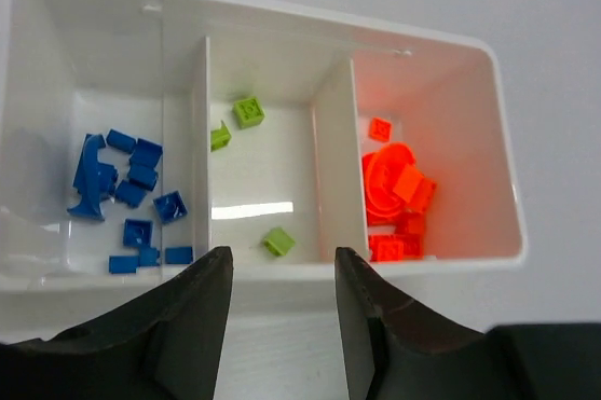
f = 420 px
**Question:** To list the tiny orange-red square plastic brick at pixel (405,188) after the stray green brick at pixel (249,112) when naming things across the image from one edge to the other, which edge, right or left, do you begin at?
1. right
2. left
**Answer:** 2.

**Question:** Would a right-to-left scan of this photo reach the stray green brick at pixel (249,112) before the tiny orange-red square plastic brick at pixel (405,188)?
1. yes
2. no
**Answer:** 2.

**Question:** In a NumPy image array indexed as img[row, col] with row 0 at the top, is the row index of the stray green brick at pixel (249,112) larger than that of the tiny orange-red square plastic brick at pixel (405,188)?
1. no
2. yes
**Answer:** 1.

